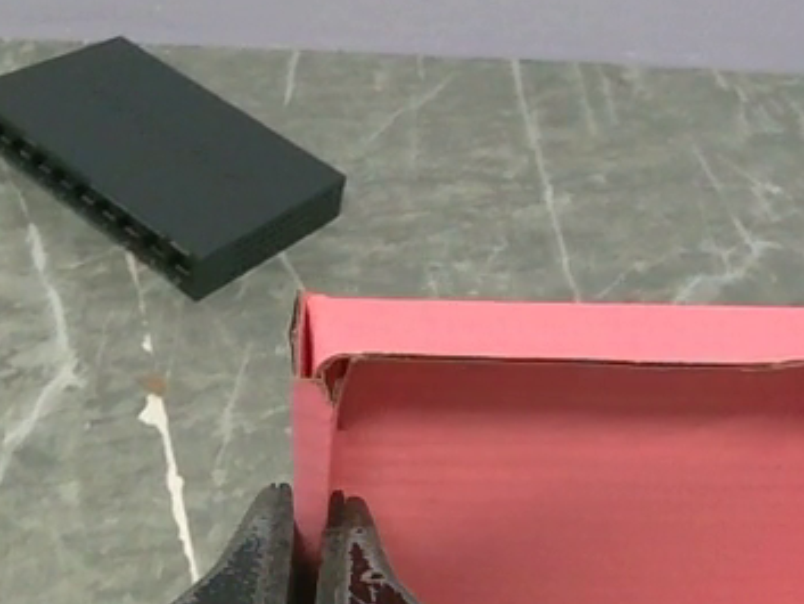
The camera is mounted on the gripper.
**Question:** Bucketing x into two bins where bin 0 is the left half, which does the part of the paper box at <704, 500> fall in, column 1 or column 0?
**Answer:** column 1

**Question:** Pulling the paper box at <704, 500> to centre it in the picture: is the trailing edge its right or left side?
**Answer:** right

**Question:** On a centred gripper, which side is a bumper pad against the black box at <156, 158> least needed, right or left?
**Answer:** right

